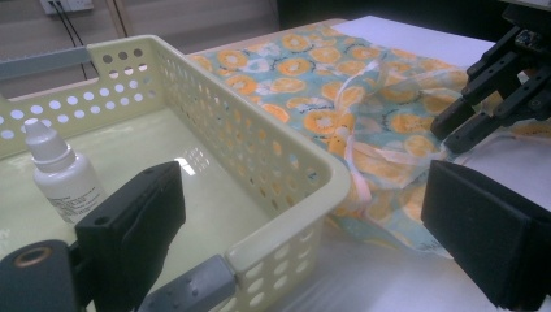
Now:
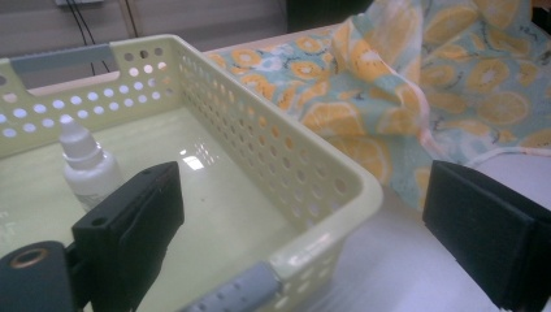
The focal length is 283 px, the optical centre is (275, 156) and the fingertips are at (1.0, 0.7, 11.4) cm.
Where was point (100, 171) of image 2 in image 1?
[72, 173]
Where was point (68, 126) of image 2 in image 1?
[35, 128]
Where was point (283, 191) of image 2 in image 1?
[262, 186]
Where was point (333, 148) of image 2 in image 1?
[305, 139]
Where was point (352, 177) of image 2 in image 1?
[322, 165]
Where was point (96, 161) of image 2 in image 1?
[67, 163]
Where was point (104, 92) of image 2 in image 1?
[84, 96]
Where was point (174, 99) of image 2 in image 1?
[157, 100]
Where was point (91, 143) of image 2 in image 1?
[61, 145]
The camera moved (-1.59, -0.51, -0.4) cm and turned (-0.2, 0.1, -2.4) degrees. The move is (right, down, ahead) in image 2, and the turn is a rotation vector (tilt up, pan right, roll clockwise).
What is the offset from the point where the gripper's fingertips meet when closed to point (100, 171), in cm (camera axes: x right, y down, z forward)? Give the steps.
Same point in image 1: (72, 173)
Lens distortion: small
With the camera's turn undone = (72, 173) rotated by (0.2, -0.1, 2.4) degrees = (71, 163)
Parallax in x = 71 − 100 = -29 px
Pixels from centre = 71 − 275 = -204 px
Depth = (focal length × move right − pixels from centre × move ahead) / parallax = (283 × (-1.59) − (-204) × (-0.4)) / (-29) = (-449.97 − 81.6) / (-29) = -531.57 / (-29) = 18.3 cm
Right of the camera = (x − centre x) × depth / focal length = (100 − 275) × 18.3 / 283 = -11.3 cm
Down from the camera = (y − centre y) × depth / focal length = (171 − 156) × 18.3 / 283 = 1.0 cm
From the fingertips = (right, down, depth) − fingertips = (-11.3, 1.0, 18.3) − (1.0, 0.7, 11.4) = (-12.3, 0.3, 6.9) cm
Between the fingers? no
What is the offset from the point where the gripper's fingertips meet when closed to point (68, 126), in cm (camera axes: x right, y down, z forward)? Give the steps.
Same point in image 1: (35, 128)
Lens distortion: small
With the camera's turn undone = (35, 128) rotated by (0.2, -0.1, 2.4) degrees = (35, 117)
Parallax in x = 35 − 68 = -33 px
Pixels from centre = 35 − 275 = -240 px
Depth = (focal length × move right − pixels from centre × move ahead) / parallax = (283 × (-1.59) − (-240) × (-0.4)) / (-33) = (-449.97 − 96) / (-33) = -545.97 / (-33) = 16.5 cm
Right of the camera = (x − centre x) × depth / focal length = (68 − 275) × 16.5 / 283 = -12.1 cm
Down from the camera = (y − centre y) × depth / focal length = (126 − 156) × 16.5 / 283 = -1.7 cm
From the fingertips = (right, down, depth) − fingertips = (-12.1, -1.7, 16.5) − (1.0, 0.7, 11.4) = (-13.1, -2.4, 5.1) cm
Between the fingers? no
